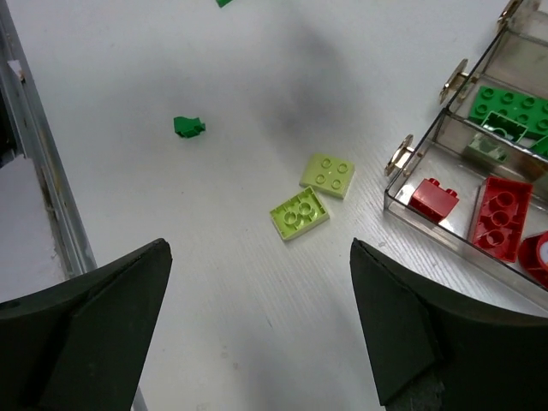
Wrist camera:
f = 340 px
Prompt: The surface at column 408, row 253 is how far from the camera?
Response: 0.299m, roughly.

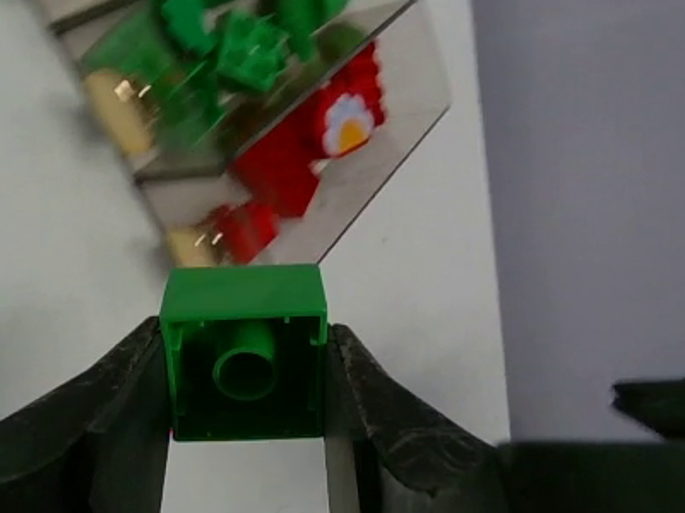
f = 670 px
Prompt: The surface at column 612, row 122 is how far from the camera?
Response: 0.651m, roughly.

